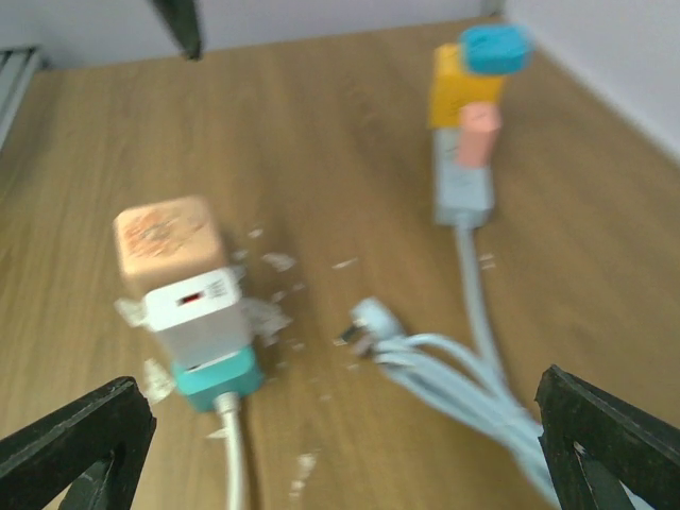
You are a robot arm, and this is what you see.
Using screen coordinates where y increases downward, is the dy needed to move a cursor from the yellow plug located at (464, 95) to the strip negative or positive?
positive
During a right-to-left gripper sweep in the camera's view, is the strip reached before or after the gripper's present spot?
before
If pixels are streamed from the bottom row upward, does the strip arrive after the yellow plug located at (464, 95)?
no
